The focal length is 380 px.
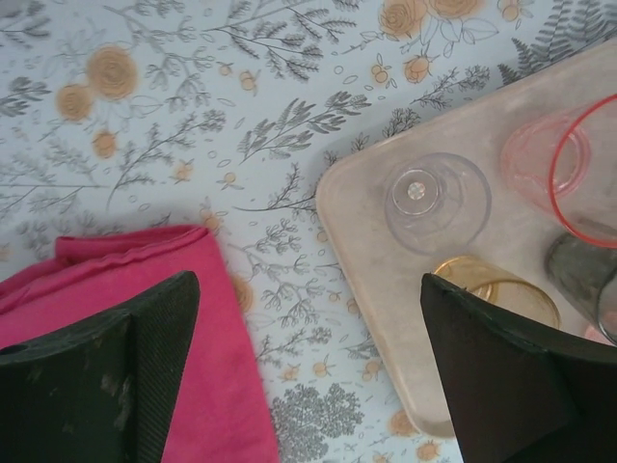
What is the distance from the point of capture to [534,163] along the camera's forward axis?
223 mm

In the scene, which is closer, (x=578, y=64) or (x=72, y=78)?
(x=578, y=64)

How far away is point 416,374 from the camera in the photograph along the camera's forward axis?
0.34m

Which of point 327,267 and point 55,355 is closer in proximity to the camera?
point 55,355

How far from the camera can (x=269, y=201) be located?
12.17 inches

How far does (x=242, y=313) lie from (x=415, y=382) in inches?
6.60

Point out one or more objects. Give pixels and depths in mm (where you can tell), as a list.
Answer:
- tray (366, 251): 310 mm
- clear glass (437, 202)

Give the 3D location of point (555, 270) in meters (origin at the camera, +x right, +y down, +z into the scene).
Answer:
(0.189, 0.029, 0.282)

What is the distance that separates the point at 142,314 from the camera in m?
0.10

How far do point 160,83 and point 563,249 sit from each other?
33.3 cm

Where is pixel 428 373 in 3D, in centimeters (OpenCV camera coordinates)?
(11.0, 12.6, 33.5)

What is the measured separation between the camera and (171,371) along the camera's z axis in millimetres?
120

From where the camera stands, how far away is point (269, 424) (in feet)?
1.14

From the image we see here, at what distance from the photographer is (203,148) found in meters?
0.30

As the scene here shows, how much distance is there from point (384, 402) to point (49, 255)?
333 mm

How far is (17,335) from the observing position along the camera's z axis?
29.0 centimetres

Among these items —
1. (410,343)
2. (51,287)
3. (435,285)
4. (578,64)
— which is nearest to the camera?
(435,285)

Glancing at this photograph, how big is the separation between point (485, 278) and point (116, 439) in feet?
0.72
